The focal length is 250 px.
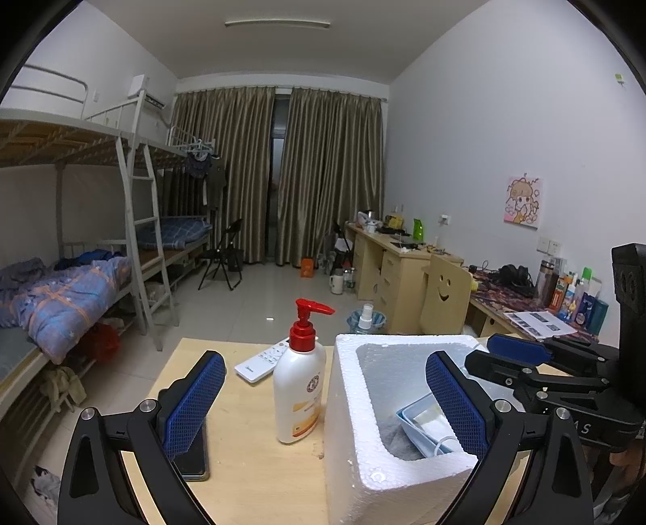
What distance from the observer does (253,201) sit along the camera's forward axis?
10.853 feet

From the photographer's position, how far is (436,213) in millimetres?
2112

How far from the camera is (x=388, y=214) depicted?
327.1 cm

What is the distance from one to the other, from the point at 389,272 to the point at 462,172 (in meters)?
1.052

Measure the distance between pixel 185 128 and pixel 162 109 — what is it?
52.3 cm

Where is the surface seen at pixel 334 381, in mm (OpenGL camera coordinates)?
(9, -98, -230)

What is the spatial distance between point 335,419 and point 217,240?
3581 millimetres

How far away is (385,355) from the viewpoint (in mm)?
252

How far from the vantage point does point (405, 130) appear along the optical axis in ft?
8.658

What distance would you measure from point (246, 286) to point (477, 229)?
7.792 feet

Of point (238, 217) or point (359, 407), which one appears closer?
point (359, 407)

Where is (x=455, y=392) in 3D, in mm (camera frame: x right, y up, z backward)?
(49, -42, -77)

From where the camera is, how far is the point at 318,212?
3.471 meters

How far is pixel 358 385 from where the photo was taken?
0.601 feet

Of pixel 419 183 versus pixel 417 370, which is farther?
pixel 419 183

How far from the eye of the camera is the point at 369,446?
4.97 inches

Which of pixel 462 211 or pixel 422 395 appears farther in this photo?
pixel 462 211
